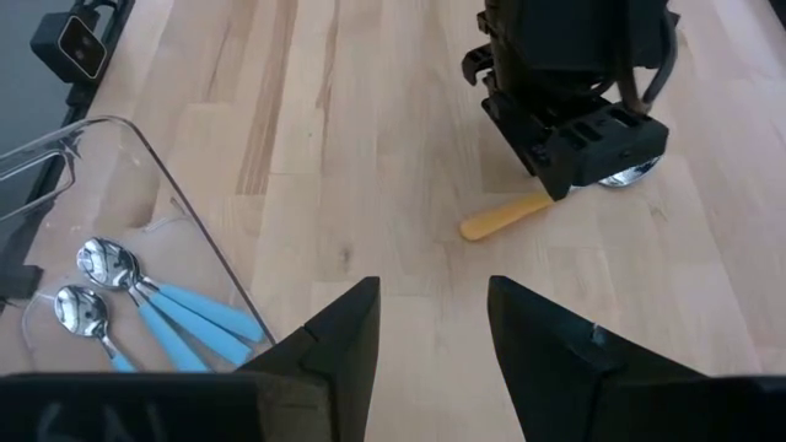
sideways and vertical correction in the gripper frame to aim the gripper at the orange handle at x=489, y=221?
67 mm to the right, 58 mm down
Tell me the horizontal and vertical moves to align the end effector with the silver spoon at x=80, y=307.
242 mm to the left, 103 mm down
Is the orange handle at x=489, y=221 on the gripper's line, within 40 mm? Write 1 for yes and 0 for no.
0
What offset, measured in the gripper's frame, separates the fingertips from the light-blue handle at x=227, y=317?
134 mm to the left, 110 mm down, 152 mm forward
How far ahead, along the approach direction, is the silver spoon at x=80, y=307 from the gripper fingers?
~152 mm
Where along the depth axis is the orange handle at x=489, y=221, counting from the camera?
~328 mm
